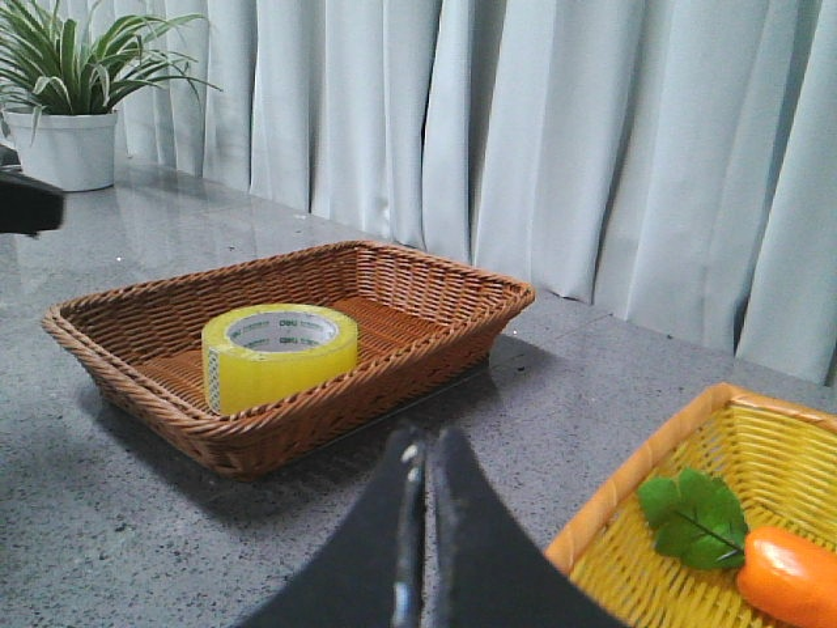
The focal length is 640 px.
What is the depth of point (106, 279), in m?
0.73
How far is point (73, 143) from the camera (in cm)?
107.3
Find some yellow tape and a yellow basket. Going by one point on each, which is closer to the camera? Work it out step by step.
Yellow tape: at (283, 340), depth ≈ 50.2 cm
Yellow basket: at (772, 448), depth ≈ 39.4 cm
Depths: 39.4 < 50.2
Closer to the camera: yellow basket
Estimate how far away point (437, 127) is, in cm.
81.5
